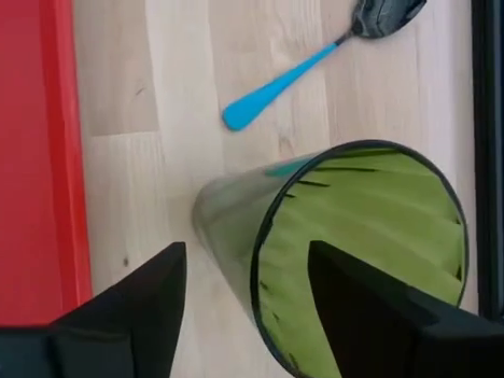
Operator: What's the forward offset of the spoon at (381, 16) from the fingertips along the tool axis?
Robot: 0.206 m
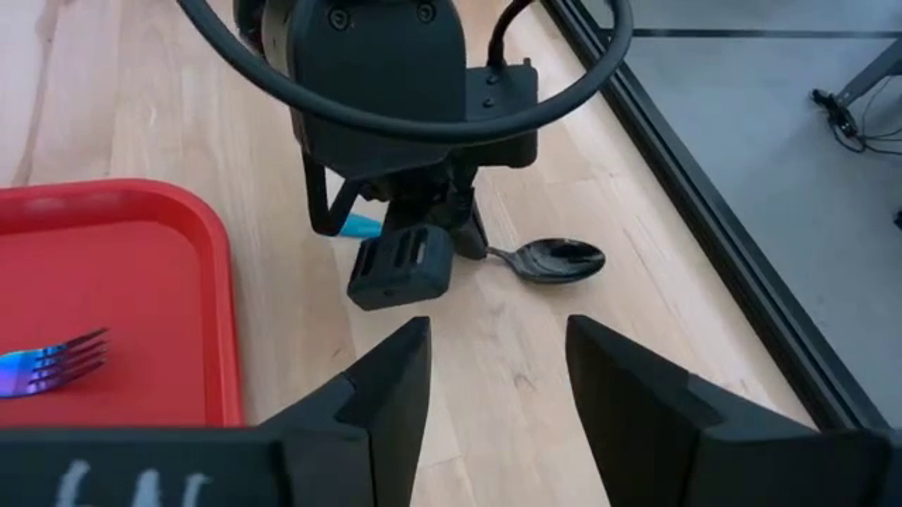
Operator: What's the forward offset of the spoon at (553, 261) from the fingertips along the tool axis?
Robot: 0.211 m
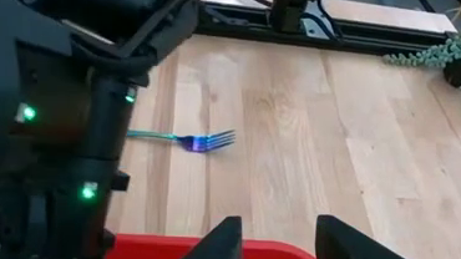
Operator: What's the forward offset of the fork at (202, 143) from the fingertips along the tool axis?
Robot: 0.377 m
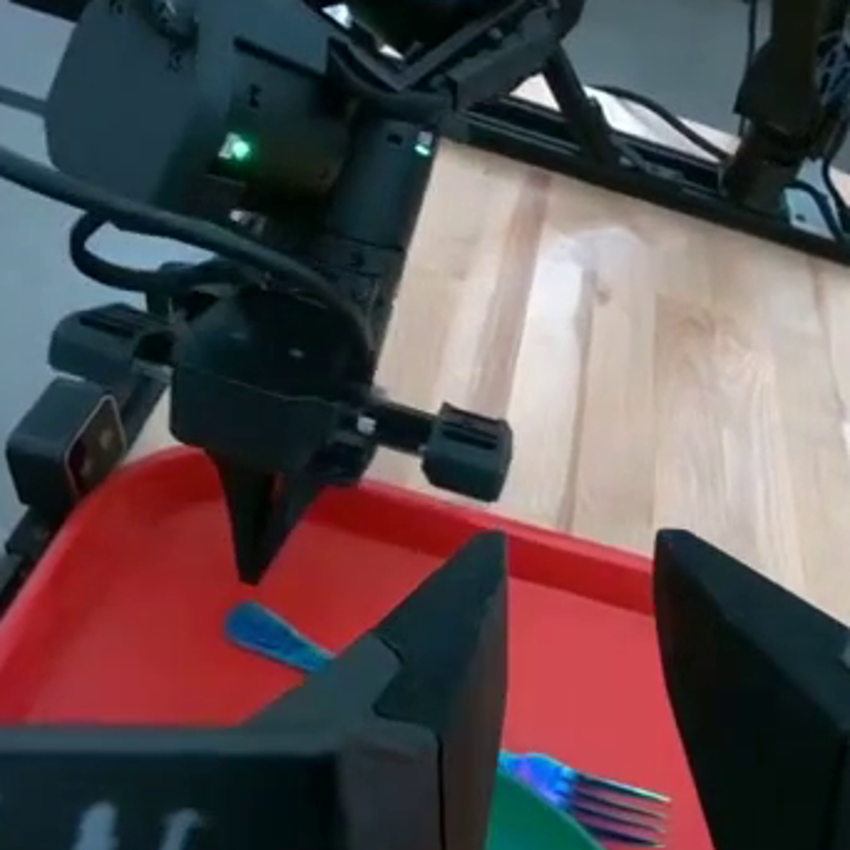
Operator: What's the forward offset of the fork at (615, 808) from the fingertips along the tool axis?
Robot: 0.164 m
